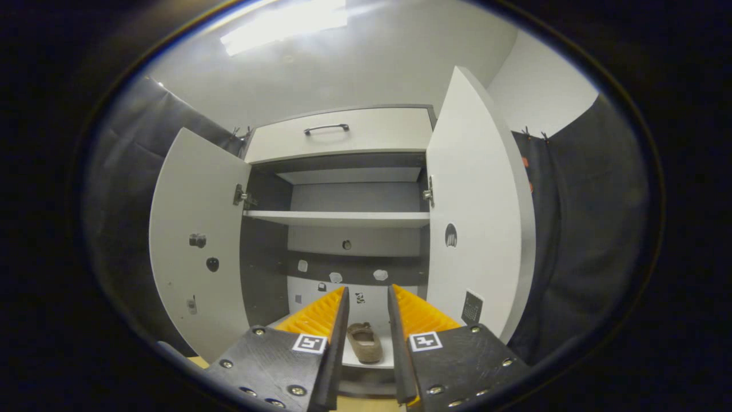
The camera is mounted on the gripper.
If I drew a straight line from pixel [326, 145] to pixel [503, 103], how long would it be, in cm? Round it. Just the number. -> 164
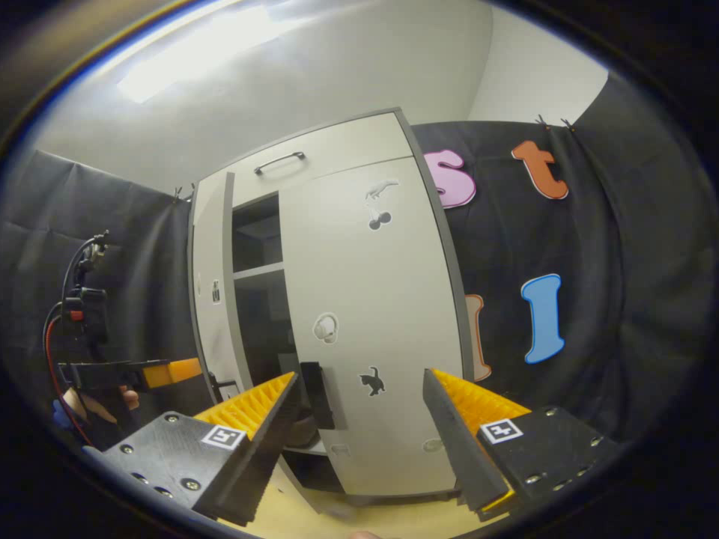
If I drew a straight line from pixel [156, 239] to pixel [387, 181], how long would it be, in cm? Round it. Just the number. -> 85
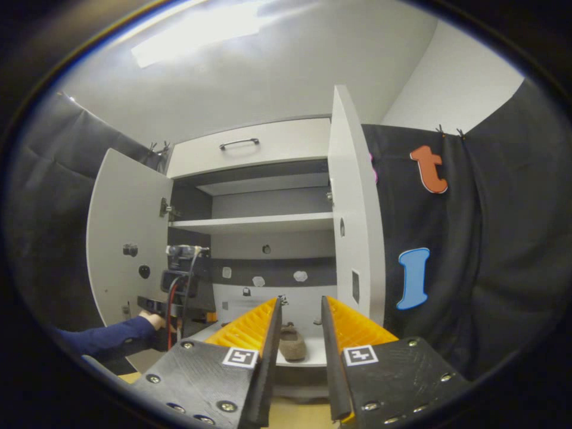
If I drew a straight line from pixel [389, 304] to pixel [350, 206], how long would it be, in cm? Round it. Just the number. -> 69
